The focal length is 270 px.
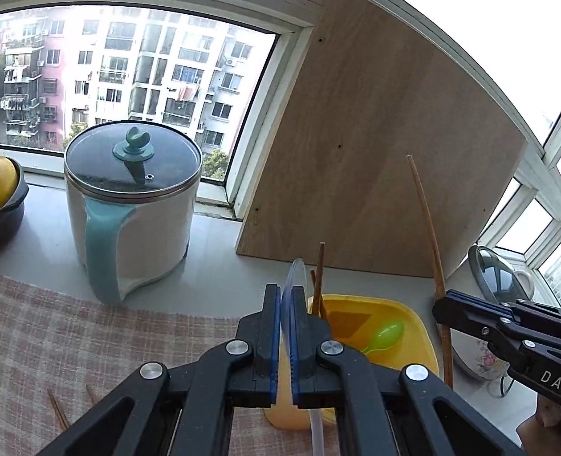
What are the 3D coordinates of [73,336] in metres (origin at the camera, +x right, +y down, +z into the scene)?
(-0.233, 0.123, 0.226)

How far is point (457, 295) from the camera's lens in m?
0.142

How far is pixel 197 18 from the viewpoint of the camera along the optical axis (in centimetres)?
29.5

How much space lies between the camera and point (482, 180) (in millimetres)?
445

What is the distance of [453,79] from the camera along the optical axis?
31.7 cm

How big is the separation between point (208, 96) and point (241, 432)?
46.0 centimetres

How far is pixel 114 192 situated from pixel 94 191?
21 millimetres

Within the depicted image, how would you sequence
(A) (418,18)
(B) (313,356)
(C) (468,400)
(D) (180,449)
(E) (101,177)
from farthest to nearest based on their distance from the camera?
(C) (468,400)
(A) (418,18)
(E) (101,177)
(B) (313,356)
(D) (180,449)

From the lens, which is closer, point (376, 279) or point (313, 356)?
point (313, 356)

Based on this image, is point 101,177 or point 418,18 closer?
point 101,177

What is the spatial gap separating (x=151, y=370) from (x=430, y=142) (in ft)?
1.481

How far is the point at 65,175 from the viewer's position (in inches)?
8.41

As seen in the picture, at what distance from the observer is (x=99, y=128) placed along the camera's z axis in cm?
27.6

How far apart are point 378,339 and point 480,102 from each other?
423 mm

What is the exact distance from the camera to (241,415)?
0.245m

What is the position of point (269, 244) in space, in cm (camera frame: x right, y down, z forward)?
(-1.8, 2.5, 42.6)

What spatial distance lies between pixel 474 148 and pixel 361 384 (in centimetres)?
51.1

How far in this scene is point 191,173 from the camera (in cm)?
27.6

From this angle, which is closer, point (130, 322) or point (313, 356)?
point (313, 356)

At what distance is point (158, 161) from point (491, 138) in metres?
0.561

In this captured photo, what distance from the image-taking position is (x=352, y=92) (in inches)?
12.35

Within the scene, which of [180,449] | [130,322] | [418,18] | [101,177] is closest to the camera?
[180,449]

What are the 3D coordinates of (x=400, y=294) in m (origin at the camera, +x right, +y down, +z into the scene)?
(0.238, 0.133, 0.501)
